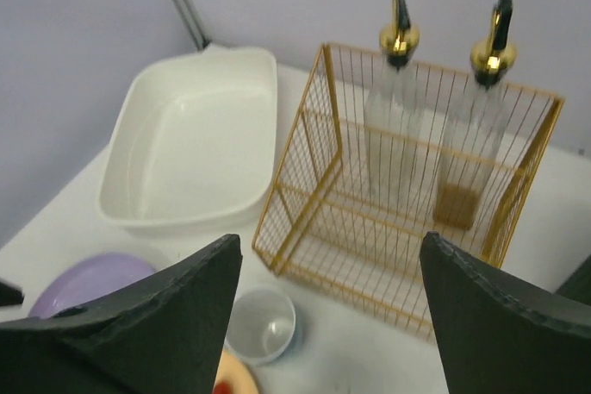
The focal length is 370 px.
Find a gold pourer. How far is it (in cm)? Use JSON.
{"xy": [398, 36], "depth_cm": 31.6}
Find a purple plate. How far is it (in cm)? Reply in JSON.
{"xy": [106, 272], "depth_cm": 55.8}
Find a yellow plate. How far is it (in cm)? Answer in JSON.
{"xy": [233, 372], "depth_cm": 46.3}
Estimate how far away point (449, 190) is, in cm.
43.2
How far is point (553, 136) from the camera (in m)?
0.609
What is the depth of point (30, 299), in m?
0.563
